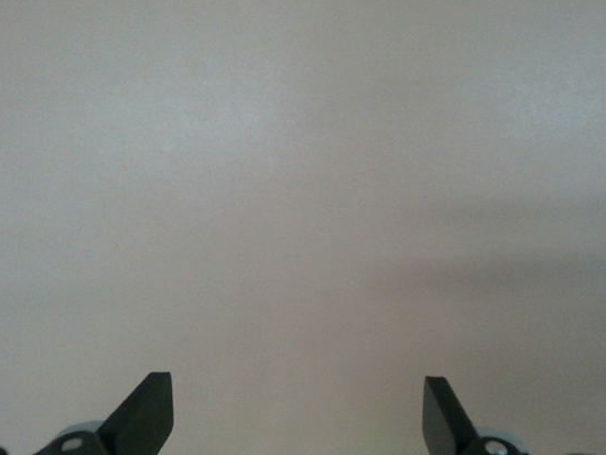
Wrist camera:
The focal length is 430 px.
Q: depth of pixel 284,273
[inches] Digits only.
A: 24.8
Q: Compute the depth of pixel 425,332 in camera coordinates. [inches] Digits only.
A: 24.5
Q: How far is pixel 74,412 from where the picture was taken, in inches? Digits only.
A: 27.3
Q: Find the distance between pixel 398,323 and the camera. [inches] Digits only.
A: 24.6
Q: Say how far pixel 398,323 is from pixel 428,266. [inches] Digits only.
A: 3.8
